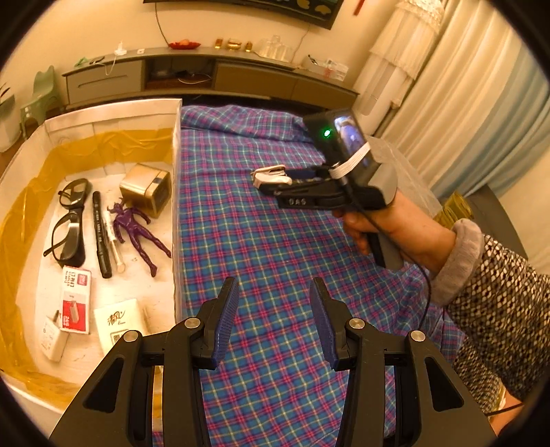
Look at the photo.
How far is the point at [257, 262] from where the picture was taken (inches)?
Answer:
About 9.9 inches
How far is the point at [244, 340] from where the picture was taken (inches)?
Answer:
About 7.6 inches
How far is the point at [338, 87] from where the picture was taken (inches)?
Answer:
About 53.3 inches
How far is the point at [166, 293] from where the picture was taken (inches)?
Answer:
About 7.7 inches
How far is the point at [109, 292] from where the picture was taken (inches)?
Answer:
About 6.8 inches
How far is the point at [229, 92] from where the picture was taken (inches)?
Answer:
About 47.3 inches
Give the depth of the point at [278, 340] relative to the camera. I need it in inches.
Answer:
About 8.0 inches
